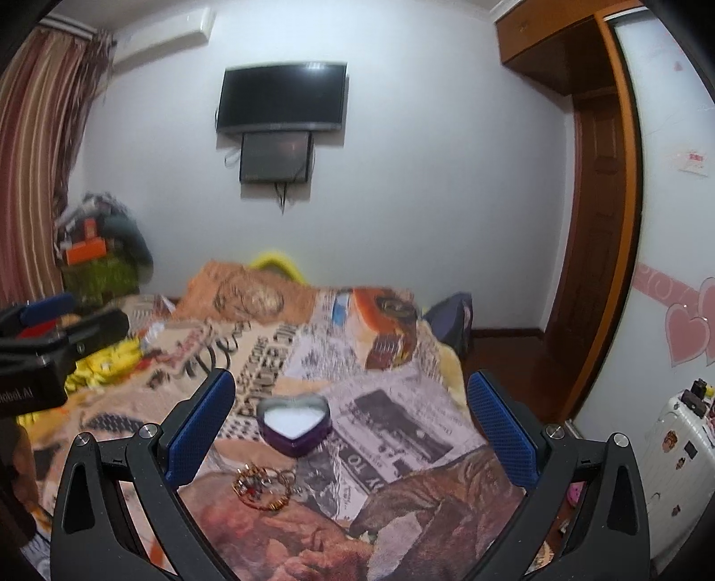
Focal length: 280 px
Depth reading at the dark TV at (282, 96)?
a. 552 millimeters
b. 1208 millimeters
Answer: b.
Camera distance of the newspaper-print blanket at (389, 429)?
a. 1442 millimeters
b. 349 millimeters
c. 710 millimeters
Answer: b.
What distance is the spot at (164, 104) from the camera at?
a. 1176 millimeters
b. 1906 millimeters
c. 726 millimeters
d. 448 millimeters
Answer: a.
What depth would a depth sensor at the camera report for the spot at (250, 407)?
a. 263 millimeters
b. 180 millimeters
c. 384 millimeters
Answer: c.
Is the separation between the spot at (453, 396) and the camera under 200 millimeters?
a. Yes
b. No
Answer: b.
